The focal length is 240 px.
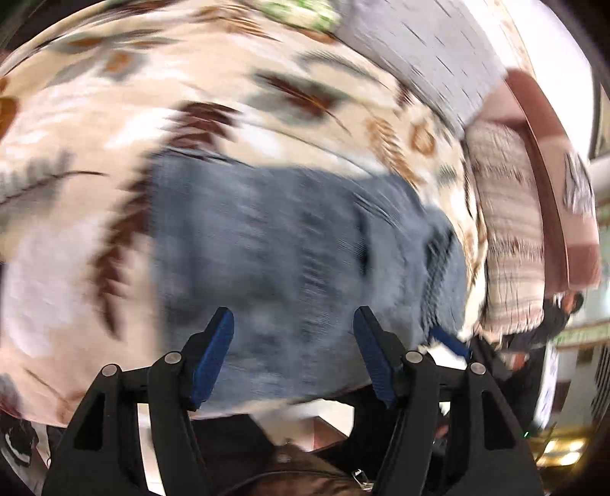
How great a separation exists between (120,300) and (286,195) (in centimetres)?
14.3

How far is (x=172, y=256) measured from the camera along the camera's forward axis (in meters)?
0.143

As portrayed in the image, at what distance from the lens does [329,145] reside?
0.837 ft

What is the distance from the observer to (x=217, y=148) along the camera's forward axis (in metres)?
0.185

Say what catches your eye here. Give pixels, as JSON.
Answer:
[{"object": "striped blanket", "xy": [507, 229]}, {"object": "reddish-brown headboard", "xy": [553, 172]}]

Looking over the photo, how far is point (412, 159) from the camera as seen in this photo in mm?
364

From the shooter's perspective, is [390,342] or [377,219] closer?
[390,342]

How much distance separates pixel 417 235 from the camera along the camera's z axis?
0.930ft

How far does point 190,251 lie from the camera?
0.148m

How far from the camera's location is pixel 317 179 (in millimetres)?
177

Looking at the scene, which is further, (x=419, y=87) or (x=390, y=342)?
(x=419, y=87)

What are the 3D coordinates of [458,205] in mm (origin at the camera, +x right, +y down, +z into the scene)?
(391, -107, 450)

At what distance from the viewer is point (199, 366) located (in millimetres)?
70

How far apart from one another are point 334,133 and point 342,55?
25.1 cm

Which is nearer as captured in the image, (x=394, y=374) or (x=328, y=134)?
(x=394, y=374)

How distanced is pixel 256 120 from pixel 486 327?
762mm

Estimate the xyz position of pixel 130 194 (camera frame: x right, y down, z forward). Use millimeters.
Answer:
(-123, -42, 141)
